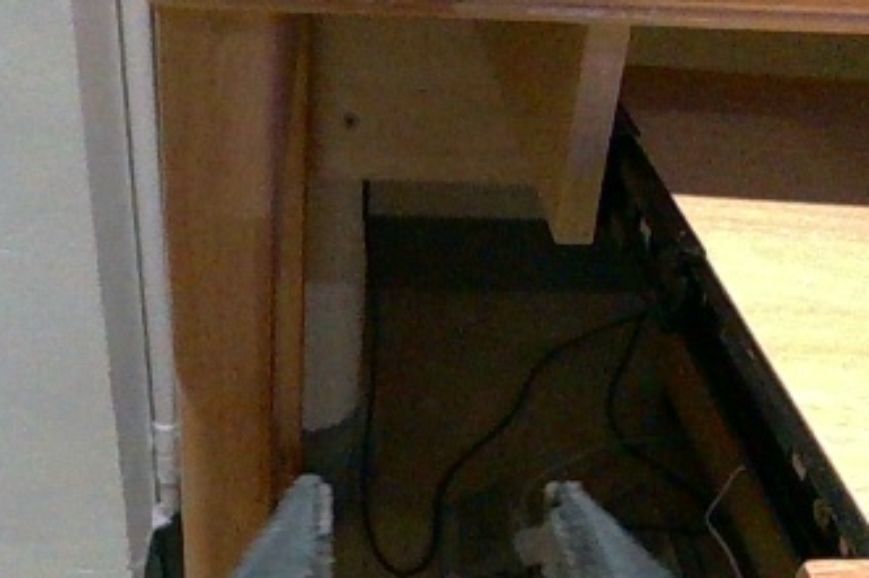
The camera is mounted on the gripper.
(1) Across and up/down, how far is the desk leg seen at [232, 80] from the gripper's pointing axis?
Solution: left by 4.2cm / down by 3.4cm
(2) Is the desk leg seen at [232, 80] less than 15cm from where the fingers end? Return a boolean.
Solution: false
